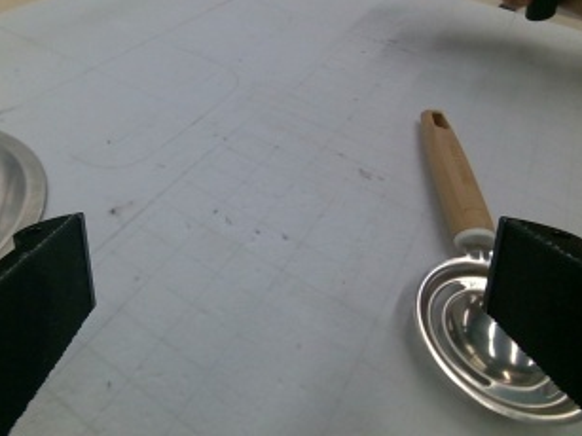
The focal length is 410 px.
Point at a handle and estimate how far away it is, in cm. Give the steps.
Position in the image: (463, 203)
Edge pixels: (437, 187), (473, 174)
Size in pixels = √((473 − 437)² + (187 − 174)²) = 38 px
Physical size ≈ 2.1 cm
Distance from the camera = focal length × physical size ÷ size in pixels = 410 × 2.1 ÷ 38 = 22.7 cm
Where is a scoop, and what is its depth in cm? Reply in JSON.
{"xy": [478, 357], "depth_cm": 16.8}
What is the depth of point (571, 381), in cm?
7.1
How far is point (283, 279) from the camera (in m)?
0.192
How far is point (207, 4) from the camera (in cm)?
41.0
